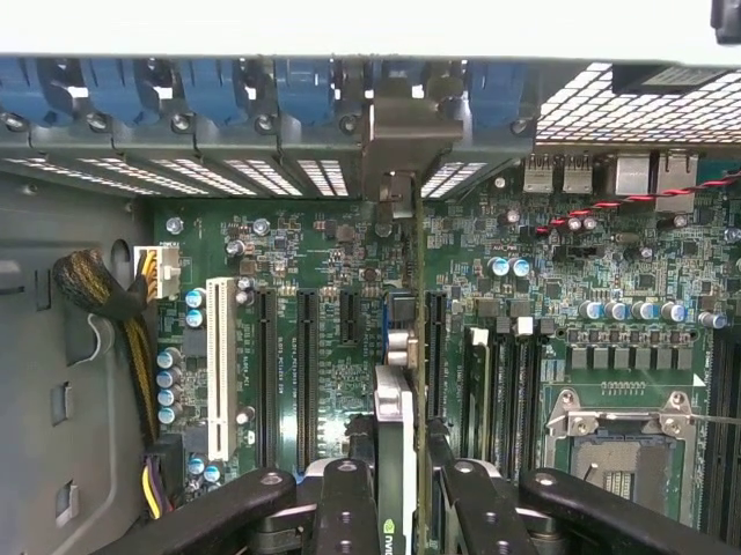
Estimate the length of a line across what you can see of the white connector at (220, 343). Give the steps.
Actual size: about 8.6 cm
Endpoints: (220, 278), (222, 460)
Apparent size = sqrt((222 - 220)^2 + (460 - 278)^2) = 182 px
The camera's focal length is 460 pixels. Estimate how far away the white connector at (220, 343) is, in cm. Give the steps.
Depth = focal length * actual size / apparent size = 460 * 8.6 / 182 = 21.7 cm
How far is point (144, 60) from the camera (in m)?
0.099
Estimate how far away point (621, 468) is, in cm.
22.7
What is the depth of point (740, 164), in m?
0.210
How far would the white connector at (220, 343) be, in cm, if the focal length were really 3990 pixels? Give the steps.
Depth = focal length * actual size / apparent size = 3990 * 8.6 / 182 = 188.5 cm
